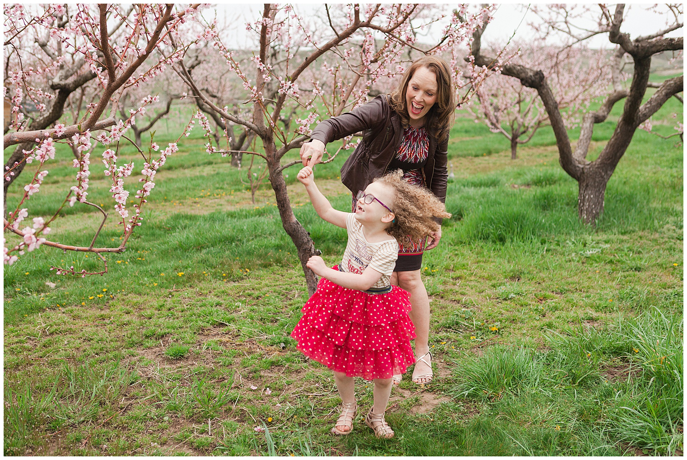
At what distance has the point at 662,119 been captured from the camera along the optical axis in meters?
16.8

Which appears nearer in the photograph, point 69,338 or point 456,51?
point 69,338

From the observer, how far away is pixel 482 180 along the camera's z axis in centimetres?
798

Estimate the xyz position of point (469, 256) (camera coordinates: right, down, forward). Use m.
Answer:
(1.30, 0.27, 5.02)

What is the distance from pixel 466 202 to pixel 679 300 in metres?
2.93

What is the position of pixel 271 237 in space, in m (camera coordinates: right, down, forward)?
(-0.80, 0.09, 5.46)

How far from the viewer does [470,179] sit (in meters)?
8.22

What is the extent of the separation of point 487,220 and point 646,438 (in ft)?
11.1

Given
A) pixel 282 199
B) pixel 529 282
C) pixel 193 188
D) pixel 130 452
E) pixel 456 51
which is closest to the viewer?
pixel 130 452

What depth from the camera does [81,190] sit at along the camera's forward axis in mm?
1955

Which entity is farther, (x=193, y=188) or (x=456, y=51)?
(x=456, y=51)

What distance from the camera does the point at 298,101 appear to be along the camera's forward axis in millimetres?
3459

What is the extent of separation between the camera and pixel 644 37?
4.97m

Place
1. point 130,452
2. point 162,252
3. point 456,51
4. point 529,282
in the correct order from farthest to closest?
point 456,51 > point 162,252 > point 529,282 > point 130,452

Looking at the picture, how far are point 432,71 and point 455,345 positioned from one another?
1857 mm

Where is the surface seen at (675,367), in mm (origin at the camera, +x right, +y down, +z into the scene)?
(1663, 689, 2434)

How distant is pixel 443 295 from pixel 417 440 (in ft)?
6.51

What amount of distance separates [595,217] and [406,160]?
3.96m

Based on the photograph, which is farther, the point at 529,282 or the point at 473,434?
the point at 529,282

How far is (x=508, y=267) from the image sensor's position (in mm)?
4625

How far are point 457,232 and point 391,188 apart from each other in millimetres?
3557

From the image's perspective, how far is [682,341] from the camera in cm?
274

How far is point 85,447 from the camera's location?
7.60 feet
